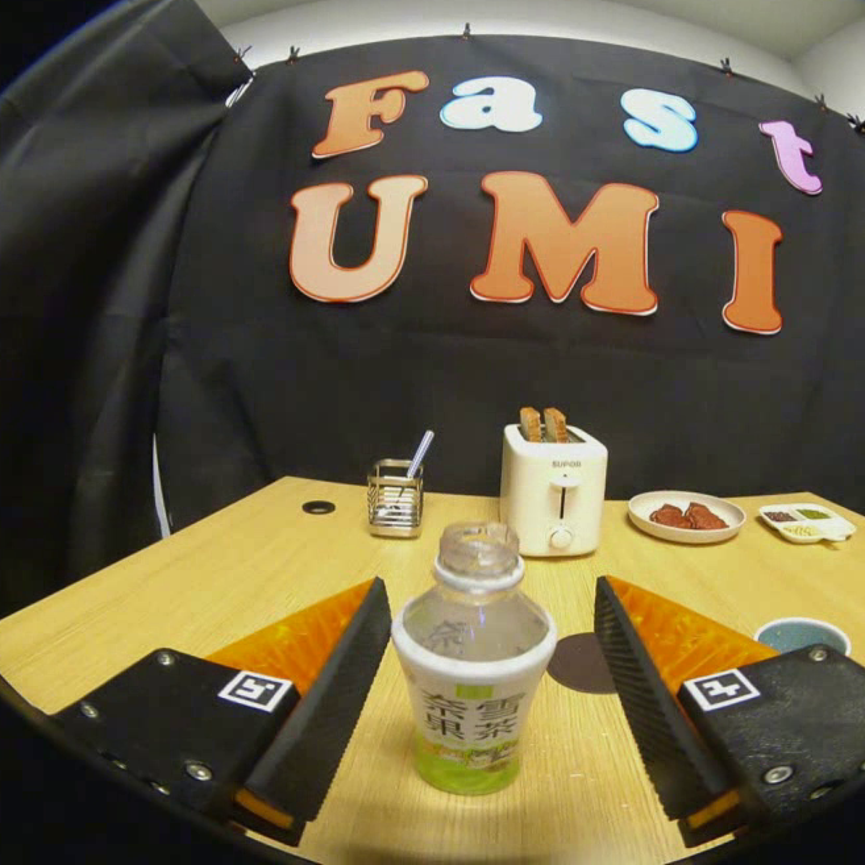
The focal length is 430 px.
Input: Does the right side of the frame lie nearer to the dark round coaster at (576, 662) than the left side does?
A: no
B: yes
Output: B
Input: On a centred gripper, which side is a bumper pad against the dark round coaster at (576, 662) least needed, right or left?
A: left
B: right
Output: A
